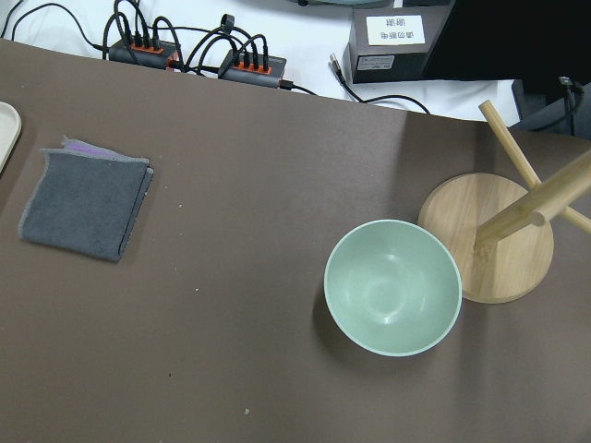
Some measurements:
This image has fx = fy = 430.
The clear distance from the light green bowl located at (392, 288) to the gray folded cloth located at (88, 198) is 22.8 cm.
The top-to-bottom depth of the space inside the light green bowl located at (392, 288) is 4.6 cm.
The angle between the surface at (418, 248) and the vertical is 35 deg.
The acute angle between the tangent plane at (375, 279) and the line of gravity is 80 deg.
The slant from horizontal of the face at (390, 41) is 3 deg.
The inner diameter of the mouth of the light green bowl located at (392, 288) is 12.5 cm.
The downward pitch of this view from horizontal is 73 deg.
